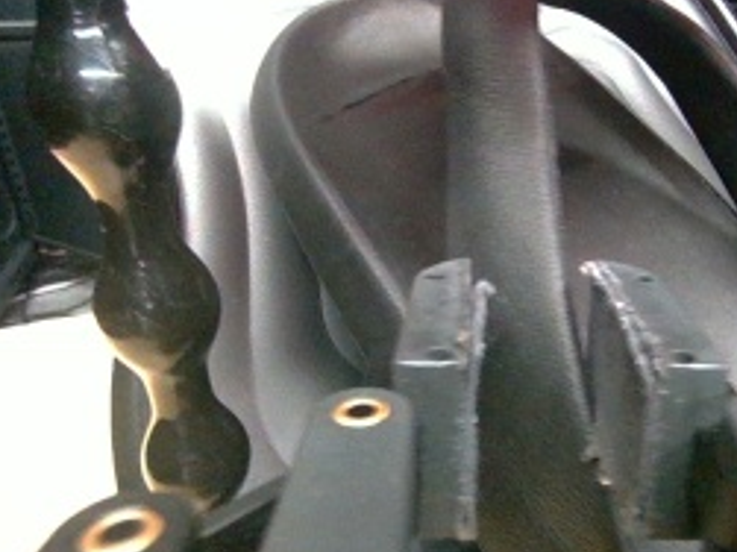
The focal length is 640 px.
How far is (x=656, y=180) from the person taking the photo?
22.1 centimetres

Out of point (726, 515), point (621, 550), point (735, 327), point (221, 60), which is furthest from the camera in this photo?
point (221, 60)

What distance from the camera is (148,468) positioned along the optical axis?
0.084 m

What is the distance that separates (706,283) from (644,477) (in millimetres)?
138

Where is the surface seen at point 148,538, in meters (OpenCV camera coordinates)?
(-0.020, 0.025, 0.063)

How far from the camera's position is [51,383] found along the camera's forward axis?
39.3cm

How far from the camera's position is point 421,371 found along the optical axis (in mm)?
79

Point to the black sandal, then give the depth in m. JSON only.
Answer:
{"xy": [667, 353], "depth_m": 0.076}

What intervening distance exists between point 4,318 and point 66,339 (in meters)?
1.349

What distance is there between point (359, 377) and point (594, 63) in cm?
18.1

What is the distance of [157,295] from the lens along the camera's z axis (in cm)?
9.0

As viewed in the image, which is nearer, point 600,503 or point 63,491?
point 600,503

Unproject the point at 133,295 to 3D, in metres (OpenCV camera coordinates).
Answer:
(-0.030, 0.003, 0.090)

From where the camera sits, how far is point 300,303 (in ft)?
0.567

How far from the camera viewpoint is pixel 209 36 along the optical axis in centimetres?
24.1

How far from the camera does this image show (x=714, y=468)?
0.071 meters

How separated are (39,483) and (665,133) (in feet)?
1.057

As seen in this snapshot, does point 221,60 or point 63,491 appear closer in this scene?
point 221,60
